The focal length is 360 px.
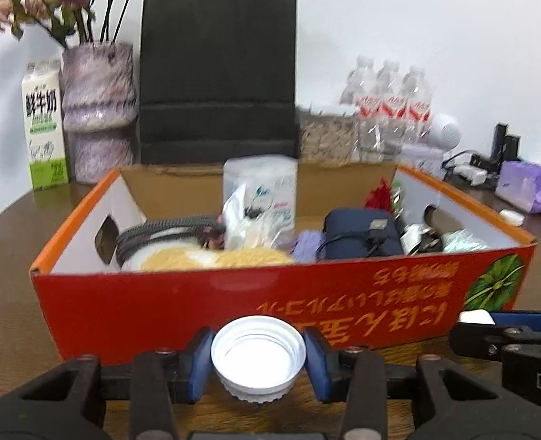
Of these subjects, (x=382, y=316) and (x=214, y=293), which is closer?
(x=214, y=293)

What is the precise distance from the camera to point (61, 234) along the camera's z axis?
0.195 meters

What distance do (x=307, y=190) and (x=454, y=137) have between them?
0.484 metres

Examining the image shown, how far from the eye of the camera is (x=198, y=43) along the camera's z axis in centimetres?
52.2

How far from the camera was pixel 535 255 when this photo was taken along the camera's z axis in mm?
358

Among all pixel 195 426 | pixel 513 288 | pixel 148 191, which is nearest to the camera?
pixel 195 426

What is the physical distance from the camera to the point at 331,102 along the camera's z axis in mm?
699

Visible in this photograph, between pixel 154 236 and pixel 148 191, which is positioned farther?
pixel 148 191

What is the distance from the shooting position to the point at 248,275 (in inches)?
6.70

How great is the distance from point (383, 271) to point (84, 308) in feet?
0.525

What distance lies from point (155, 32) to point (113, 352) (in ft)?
1.684

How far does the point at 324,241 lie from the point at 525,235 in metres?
0.178

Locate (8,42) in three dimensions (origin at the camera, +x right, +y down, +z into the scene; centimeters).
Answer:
(-54.4, -39.0, 52.9)

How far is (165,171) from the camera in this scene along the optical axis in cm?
37.4

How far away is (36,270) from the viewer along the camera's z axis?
15.5 cm

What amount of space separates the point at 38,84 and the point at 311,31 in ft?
1.720

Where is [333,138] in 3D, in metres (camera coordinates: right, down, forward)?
(0.112, -0.146, 0.613)

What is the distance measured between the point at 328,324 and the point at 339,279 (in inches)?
1.25

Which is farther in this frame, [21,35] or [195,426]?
[21,35]

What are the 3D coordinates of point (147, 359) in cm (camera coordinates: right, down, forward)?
(-3.5, 3.9, 9.0)

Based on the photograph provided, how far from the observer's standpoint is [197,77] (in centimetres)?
54.1

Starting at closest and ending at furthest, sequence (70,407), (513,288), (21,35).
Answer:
1. (70,407)
2. (513,288)
3. (21,35)

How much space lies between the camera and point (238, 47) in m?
0.533
